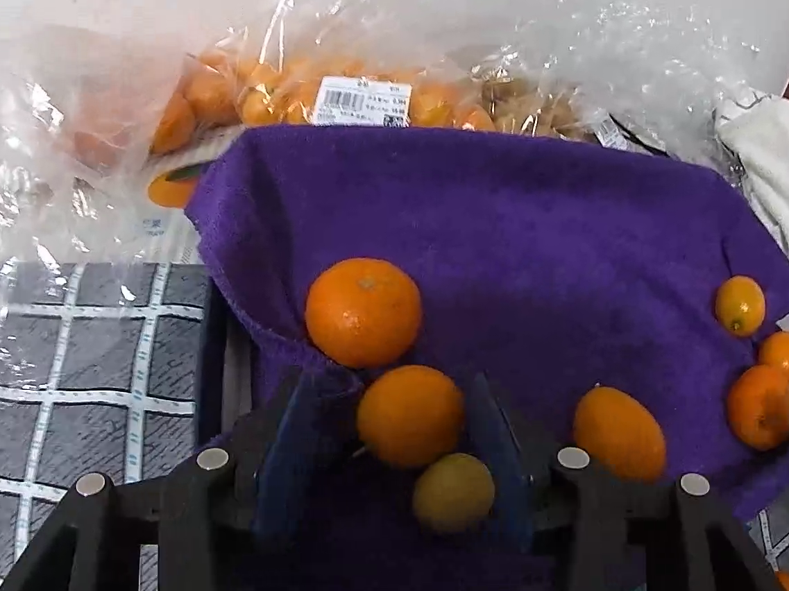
With y pointing up, when moving the mouse from the yellowish kumquat to the larger mandarin at [363, 311], is the vertical offset positive or negative? -> positive
If the items were listed from top to bottom as they appear in the image, would the larger mandarin at [363, 311] come before the yellowish kumquat? -> yes
